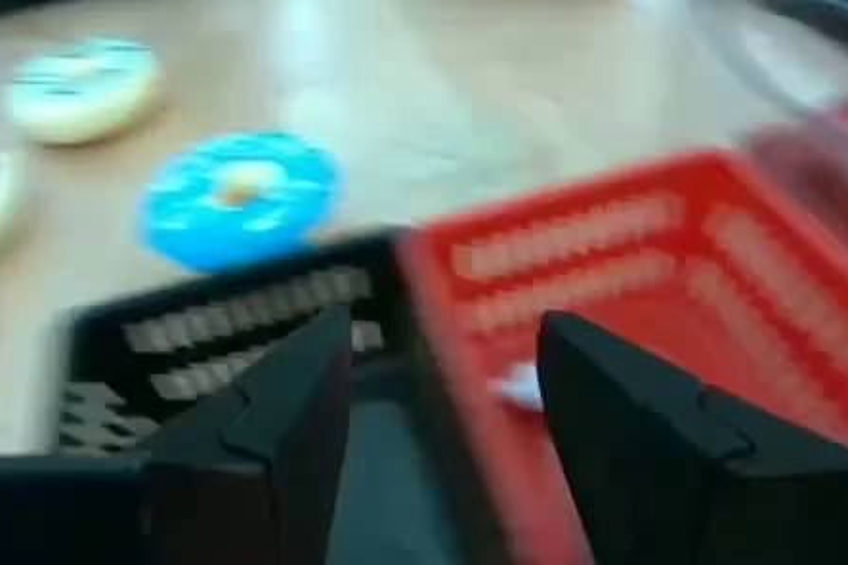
How far would my fingertips travel in a straight line to get to the black basket near column 165, row 342?
roughly 12.4 centimeters

Is the red basket near column 667, row 249 at a distance of less than 8 centimeters from the tips of the gripper fingers?
no

